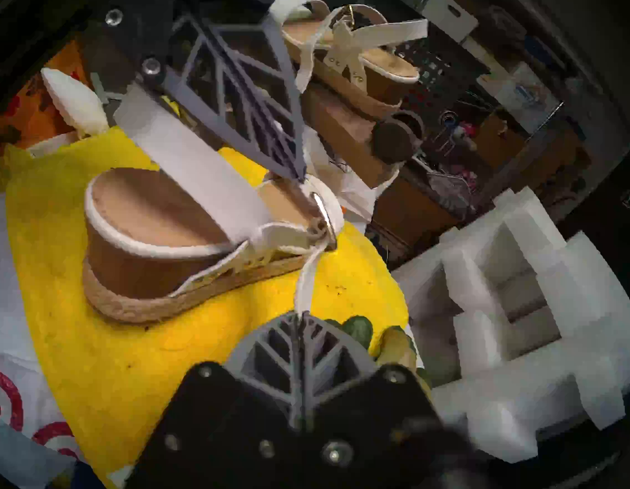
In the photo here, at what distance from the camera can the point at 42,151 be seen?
8.20 inches

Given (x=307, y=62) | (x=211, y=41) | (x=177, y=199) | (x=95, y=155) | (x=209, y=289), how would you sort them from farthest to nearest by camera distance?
1. (x=307, y=62)
2. (x=95, y=155)
3. (x=209, y=289)
4. (x=177, y=199)
5. (x=211, y=41)

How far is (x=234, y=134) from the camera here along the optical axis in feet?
0.30

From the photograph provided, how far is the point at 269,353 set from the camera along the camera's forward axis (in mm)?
82

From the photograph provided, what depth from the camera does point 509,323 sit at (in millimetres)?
892

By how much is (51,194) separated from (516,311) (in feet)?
3.95

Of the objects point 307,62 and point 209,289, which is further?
point 307,62

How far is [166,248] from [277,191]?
0.17 m

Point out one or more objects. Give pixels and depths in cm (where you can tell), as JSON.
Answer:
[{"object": "metal buckle", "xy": [321, 209]}, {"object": "shoe", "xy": [162, 235], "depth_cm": 10.2}]

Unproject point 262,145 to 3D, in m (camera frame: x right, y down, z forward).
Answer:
(-0.019, -0.037, 0.099)

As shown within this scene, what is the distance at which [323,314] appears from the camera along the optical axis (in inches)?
8.33

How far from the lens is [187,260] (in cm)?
10.7

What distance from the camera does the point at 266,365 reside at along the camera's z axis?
0.08 metres

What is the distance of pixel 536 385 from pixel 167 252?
2.361 ft

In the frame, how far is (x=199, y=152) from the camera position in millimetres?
93

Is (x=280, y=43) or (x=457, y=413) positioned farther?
(x=457, y=413)

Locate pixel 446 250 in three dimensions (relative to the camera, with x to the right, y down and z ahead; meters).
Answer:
(0.513, 0.023, 1.043)

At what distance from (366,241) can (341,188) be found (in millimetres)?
91
